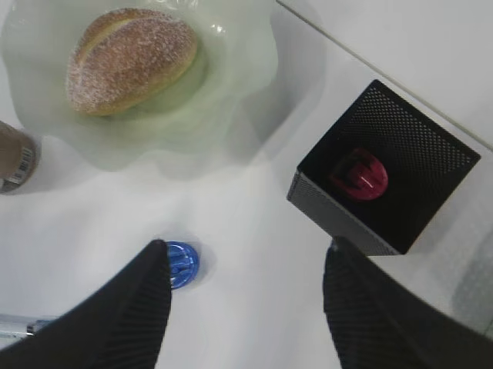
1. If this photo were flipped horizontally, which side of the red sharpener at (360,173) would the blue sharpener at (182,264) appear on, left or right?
Right
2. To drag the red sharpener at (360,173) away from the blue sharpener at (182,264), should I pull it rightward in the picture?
Yes
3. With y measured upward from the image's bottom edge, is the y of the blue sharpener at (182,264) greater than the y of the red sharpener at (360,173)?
No
